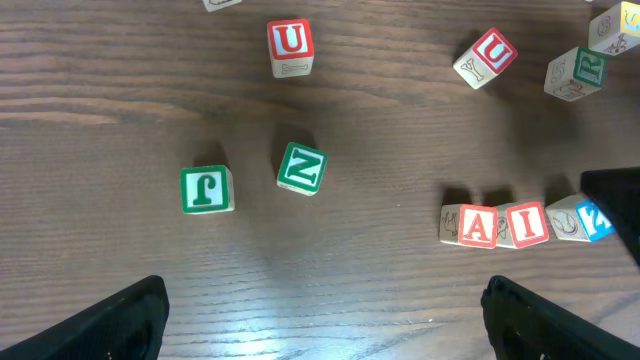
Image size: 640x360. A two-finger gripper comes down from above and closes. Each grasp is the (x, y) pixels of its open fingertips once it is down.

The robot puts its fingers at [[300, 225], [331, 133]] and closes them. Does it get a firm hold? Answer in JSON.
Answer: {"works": true}

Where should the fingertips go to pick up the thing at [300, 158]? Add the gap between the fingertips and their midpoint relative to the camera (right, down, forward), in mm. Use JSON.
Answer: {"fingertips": [[267, 161], [332, 184]], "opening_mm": 52, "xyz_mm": [-16, -6, 246]}

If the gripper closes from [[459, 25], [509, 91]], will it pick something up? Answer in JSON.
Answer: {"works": true}

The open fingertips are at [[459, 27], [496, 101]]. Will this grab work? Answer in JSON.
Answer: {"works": true}

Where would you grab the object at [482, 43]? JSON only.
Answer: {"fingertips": [[455, 42], [498, 86]]}

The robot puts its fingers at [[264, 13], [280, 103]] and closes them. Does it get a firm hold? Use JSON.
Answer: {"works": true}

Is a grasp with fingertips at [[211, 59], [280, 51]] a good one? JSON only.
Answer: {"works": false, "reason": "finger_hits_object"}

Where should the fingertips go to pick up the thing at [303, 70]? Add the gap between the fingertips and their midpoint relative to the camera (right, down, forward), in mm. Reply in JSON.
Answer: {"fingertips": [[256, 60], [322, 52]], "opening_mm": 53, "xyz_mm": [-26, -98, 256]}

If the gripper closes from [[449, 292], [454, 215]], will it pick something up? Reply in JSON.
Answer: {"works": false, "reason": "finger_hits_object"}

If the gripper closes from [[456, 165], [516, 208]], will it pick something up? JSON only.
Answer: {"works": false, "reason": "misses"}

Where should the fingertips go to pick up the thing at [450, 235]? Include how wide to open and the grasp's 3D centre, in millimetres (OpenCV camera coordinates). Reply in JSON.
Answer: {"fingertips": [[430, 202], [490, 250]], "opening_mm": 63, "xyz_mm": [110, 37, 258]}

